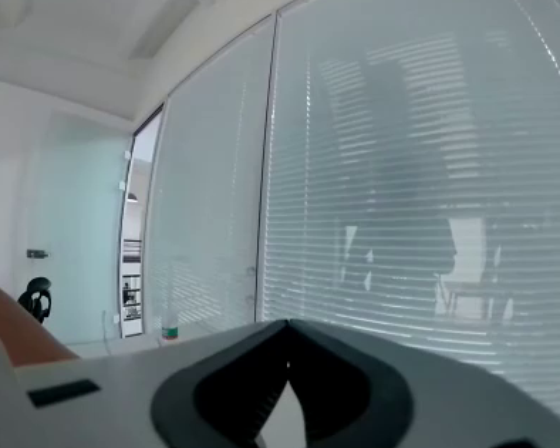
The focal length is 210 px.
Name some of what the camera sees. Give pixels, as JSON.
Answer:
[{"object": "bottle", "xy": [172, 329]}]

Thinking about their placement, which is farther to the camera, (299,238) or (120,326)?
(120,326)

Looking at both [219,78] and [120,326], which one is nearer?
[219,78]

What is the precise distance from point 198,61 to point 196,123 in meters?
0.595

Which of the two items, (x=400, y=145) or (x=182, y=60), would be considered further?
(x=182, y=60)

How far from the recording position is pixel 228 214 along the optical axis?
86.4cm

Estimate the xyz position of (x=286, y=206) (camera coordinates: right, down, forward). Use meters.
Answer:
(0.020, -0.055, 0.685)

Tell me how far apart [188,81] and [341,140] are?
52.96 inches

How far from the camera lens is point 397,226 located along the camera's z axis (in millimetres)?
472

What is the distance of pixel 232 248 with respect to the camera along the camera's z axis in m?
0.830

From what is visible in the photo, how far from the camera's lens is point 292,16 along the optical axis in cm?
77.0

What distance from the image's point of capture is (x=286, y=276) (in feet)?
2.169

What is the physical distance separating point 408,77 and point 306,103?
0.340 m

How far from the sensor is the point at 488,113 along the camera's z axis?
33.6 centimetres

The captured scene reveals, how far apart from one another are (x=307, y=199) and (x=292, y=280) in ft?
0.828

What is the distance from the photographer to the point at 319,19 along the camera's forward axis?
2.204 feet

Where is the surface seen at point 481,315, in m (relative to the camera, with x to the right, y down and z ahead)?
(0.434, 0.207, 0.335)

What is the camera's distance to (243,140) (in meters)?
0.851
